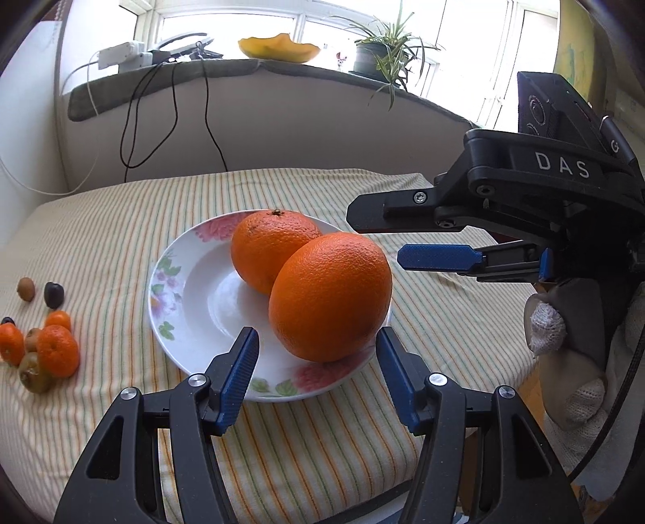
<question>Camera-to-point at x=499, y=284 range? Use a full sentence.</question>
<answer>The z-distance from the camera to the point at x=499, y=284 is 0.266 metres.</answer>
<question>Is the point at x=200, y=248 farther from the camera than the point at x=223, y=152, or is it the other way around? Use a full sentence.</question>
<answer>From the camera's viewpoint, the farther of the point at x=200, y=248 and the point at x=223, y=152 is the point at x=223, y=152.</answer>
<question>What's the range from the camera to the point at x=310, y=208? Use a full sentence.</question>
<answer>The point at x=310, y=208 has a depth from the camera of 0.308 metres.</answer>
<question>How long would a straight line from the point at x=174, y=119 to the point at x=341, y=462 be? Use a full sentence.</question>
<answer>The distance separating the point at x=174, y=119 and the point at x=341, y=462 is roughly 0.539 metres.</answer>
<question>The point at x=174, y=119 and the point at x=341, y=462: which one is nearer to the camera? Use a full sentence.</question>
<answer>Checking the point at x=174, y=119 against the point at x=341, y=462, the one with less depth is the point at x=341, y=462.</answer>
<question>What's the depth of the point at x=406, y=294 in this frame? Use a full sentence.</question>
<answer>Measured from the camera, the point at x=406, y=294 is 0.225 metres away.</answer>
